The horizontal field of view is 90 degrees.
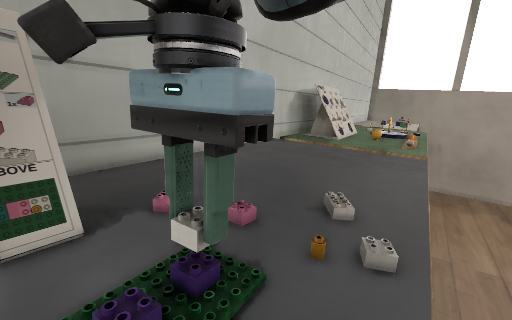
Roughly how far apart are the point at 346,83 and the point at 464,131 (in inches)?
61.96

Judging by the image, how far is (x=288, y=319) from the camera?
20.6cm

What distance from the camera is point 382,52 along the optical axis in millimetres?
2971

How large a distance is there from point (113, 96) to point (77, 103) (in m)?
0.076

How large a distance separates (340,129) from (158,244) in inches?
47.64

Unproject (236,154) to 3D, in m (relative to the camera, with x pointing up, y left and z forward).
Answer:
(0.017, 0.061, 0.803)

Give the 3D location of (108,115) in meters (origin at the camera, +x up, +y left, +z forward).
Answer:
(0.100, 0.332, 0.573)

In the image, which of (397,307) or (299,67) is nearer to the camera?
(397,307)

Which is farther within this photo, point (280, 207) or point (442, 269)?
point (442, 269)

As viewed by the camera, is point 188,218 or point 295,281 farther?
point 295,281

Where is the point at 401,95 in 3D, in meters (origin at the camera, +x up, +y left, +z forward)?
(0.743, -1.677, 2.937)

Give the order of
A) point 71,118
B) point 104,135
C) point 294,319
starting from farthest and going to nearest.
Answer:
1. point 104,135
2. point 71,118
3. point 294,319

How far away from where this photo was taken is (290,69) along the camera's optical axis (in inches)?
49.61

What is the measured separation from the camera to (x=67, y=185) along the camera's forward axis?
1.013 feet

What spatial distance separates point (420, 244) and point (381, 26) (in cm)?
331.8

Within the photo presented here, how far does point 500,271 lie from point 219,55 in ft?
6.975

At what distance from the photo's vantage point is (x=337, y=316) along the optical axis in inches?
8.34

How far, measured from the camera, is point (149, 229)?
331 mm

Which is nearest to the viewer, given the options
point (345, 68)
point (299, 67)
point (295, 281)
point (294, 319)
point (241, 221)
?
point (294, 319)

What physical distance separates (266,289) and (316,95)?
1518 mm

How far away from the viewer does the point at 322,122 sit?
1370mm

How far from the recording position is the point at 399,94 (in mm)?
2946

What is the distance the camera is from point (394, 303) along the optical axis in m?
0.229
